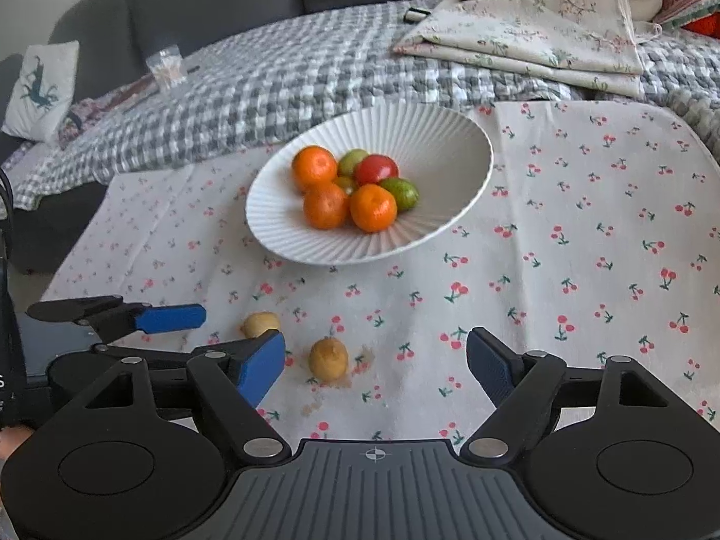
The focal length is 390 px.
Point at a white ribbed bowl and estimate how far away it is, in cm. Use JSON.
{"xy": [440, 148], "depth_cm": 34.0}
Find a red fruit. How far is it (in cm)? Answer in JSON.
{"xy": [374, 169], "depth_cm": 32.5}
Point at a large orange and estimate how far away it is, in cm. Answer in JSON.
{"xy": [374, 208], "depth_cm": 28.0}
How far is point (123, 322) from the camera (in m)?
0.209
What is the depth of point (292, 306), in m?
0.287
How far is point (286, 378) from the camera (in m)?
0.244
